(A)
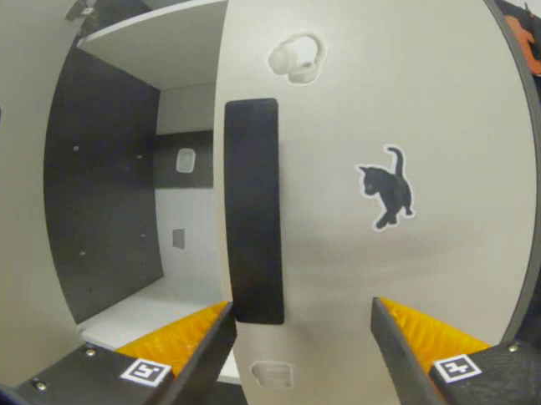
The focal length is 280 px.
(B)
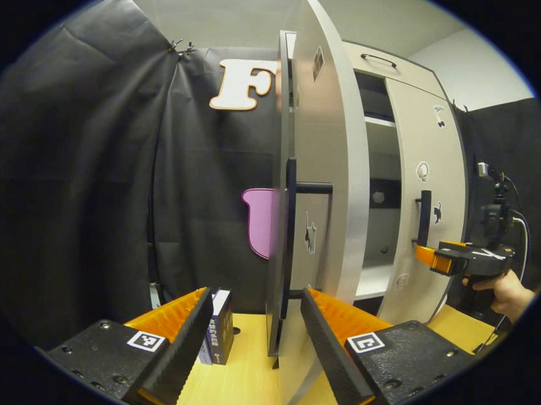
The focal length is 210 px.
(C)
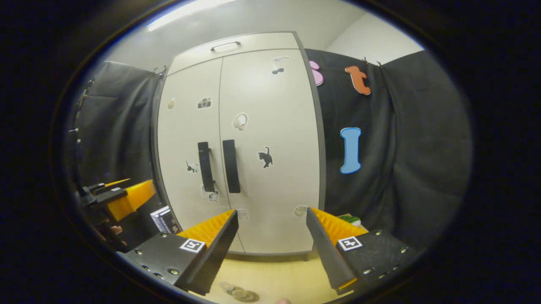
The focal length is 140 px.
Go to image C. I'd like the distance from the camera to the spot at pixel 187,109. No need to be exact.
31 centimeters
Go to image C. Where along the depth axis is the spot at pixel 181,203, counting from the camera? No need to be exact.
34 centimeters
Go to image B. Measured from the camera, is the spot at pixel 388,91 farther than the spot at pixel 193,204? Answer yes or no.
no
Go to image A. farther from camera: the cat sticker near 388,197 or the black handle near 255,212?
the cat sticker
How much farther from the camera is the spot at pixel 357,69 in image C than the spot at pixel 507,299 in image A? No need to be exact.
46 centimeters
